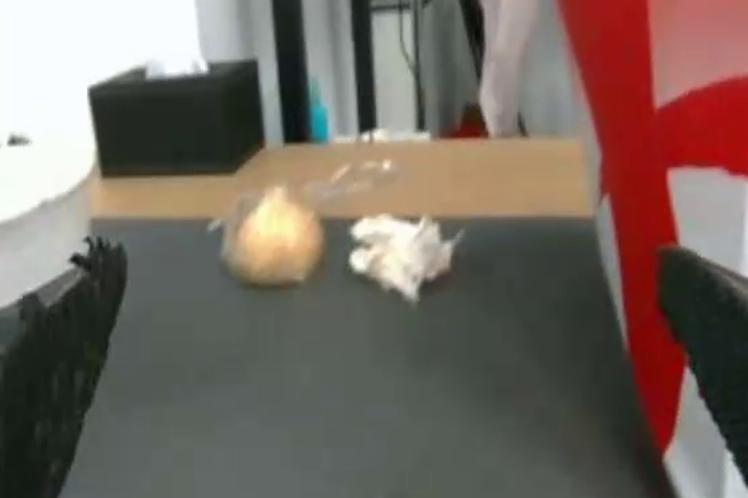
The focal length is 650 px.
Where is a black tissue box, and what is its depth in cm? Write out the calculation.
Pixel: (171, 123)
Edge pixels: (94, 126), (261, 115)
Size in the image = sqrt((261 - 94)^2 + (126 - 115)^2) = 167 px
Real size: about 22.3 cm
Depth = focal length * real size / size in the image = 650 * 22.3 / 167 = 86.8 cm
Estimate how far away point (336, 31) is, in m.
1.439
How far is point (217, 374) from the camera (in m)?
0.460
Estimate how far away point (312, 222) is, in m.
0.564
